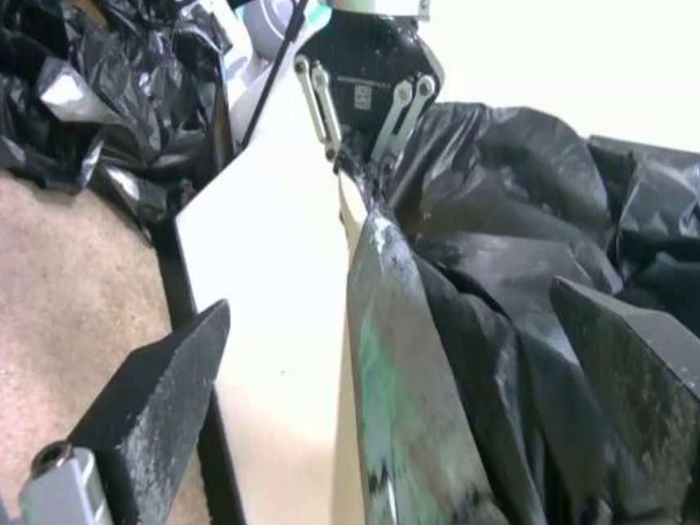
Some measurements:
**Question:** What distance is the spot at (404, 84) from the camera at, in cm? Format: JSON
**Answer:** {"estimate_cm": 25}

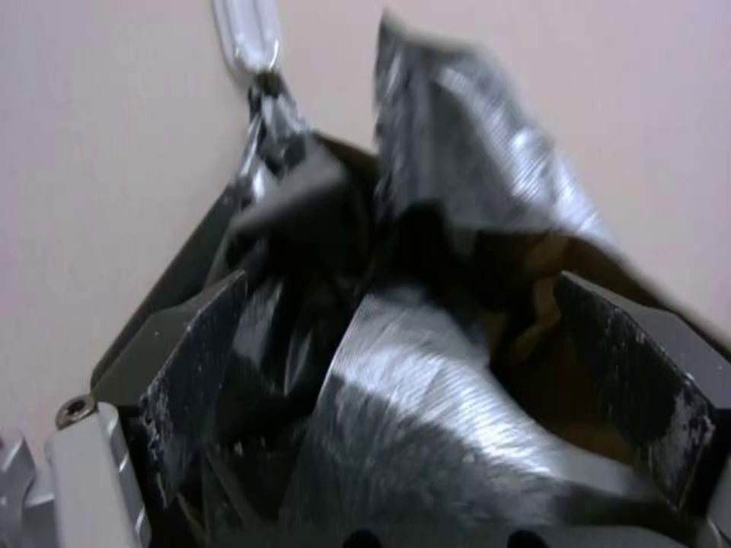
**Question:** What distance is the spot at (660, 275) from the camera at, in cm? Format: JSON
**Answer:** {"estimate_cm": 56}

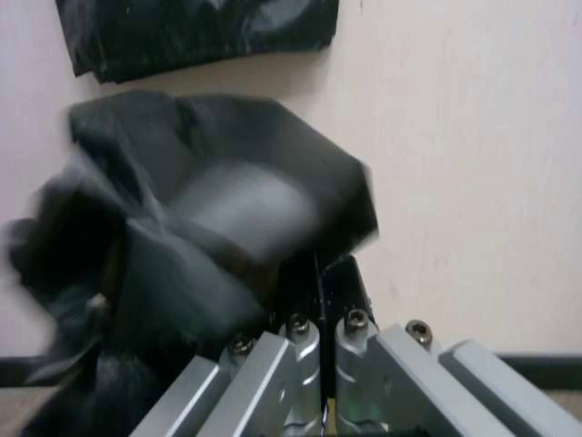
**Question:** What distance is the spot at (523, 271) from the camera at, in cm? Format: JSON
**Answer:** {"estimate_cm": 46}

